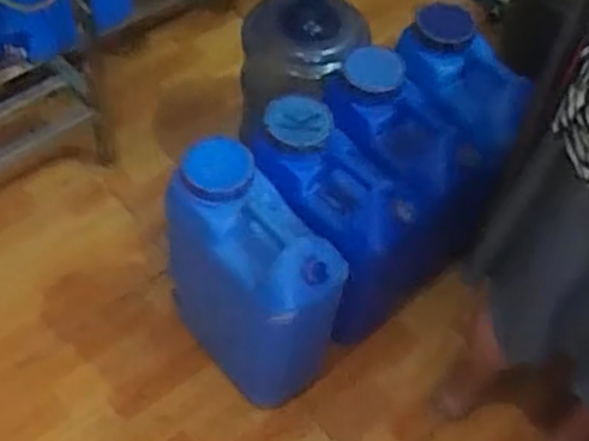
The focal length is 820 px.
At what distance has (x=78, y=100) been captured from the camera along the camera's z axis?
1.717 m

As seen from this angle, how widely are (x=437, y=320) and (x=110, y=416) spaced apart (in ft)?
2.137

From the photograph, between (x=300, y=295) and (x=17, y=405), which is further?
(x=17, y=405)

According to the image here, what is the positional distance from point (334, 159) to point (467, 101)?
1.034ft

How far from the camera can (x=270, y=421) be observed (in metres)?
1.515

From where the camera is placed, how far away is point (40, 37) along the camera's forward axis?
1.586 m

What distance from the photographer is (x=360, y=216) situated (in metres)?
1.392

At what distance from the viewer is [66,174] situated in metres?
1.779

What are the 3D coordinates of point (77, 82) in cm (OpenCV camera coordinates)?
(-45.3, -28.9, 169.9)

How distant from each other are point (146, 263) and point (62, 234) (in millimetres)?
209

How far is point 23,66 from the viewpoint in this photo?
5.569ft

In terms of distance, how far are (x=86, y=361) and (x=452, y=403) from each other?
670mm

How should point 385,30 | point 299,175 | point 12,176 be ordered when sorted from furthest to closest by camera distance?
point 385,30 → point 12,176 → point 299,175

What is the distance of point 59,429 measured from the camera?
1467mm

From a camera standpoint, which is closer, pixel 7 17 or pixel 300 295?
pixel 300 295

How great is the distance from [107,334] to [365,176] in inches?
22.57

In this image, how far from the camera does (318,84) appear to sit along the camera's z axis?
5.194 ft

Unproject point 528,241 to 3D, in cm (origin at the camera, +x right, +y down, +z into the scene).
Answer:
(34.1, 3.1, 119.6)

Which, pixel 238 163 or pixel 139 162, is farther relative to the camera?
pixel 139 162

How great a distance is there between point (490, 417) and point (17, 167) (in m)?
1.078

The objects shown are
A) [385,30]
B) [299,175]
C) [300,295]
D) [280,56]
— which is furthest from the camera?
[385,30]

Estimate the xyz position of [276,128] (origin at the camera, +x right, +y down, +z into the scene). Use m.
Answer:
(-0.030, -0.155, 1.379)

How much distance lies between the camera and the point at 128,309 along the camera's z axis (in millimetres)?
1582
